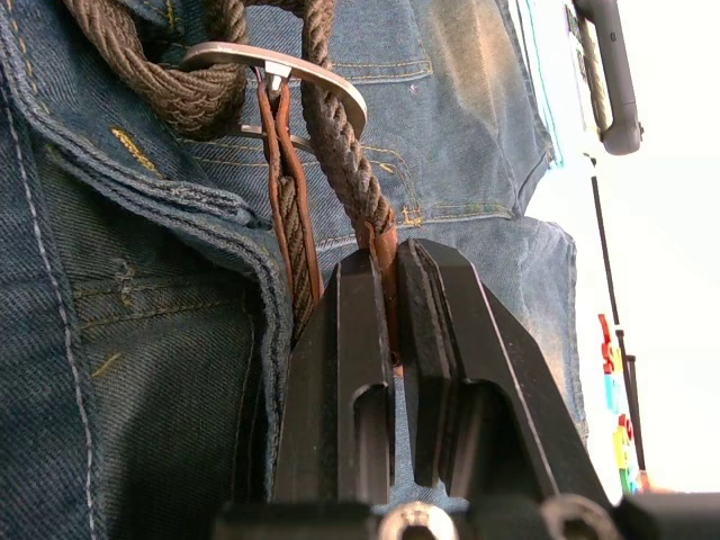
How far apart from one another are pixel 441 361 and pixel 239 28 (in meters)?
0.09

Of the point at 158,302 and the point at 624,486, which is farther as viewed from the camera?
the point at 624,486

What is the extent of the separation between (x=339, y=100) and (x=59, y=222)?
0.219 ft

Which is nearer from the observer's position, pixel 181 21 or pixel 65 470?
pixel 65 470

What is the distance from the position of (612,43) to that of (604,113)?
0.07 meters

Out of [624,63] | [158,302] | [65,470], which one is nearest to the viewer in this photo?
[65,470]

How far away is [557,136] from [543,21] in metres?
0.13

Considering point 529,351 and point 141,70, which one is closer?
point 529,351

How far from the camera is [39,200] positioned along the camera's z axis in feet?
0.30

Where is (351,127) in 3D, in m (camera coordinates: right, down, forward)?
(-0.002, -0.031, 0.097)

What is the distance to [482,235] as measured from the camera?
0.28m

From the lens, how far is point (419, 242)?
9.4 centimetres

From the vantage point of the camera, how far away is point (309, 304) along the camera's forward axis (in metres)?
0.10

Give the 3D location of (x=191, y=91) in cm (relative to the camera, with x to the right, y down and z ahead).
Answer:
(-3.8, -4.0, 10.0)

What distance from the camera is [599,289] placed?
570 millimetres

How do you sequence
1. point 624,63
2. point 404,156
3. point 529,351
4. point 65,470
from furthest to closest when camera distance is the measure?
point 624,63 → point 404,156 → point 65,470 → point 529,351

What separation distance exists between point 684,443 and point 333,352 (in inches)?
26.64

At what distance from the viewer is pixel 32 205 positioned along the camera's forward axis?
92mm

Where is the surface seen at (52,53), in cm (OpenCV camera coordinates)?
(-6.8, -4.7, 9.6)

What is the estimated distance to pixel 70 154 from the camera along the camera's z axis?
92mm

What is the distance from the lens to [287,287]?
9.6cm

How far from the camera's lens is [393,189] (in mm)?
231
